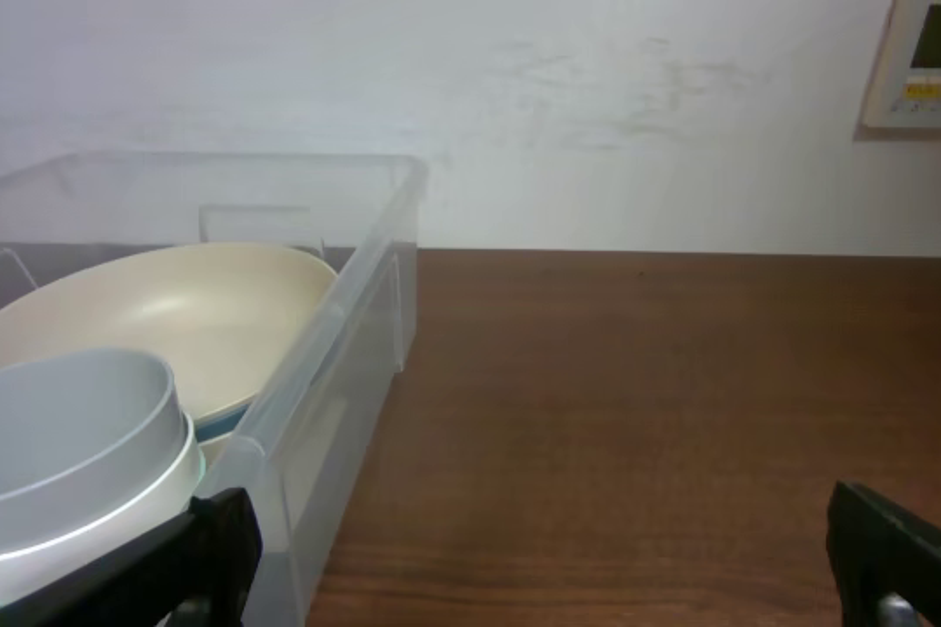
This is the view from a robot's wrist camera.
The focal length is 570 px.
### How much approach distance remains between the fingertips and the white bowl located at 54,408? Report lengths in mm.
100 millimeters from the fingertips.

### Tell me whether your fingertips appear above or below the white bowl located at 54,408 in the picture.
The fingertips appear below the white bowl located at 54,408 in the picture.

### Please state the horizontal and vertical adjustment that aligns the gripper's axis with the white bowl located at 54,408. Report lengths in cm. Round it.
Go 18 centimeters to the left and 5 centimeters down.

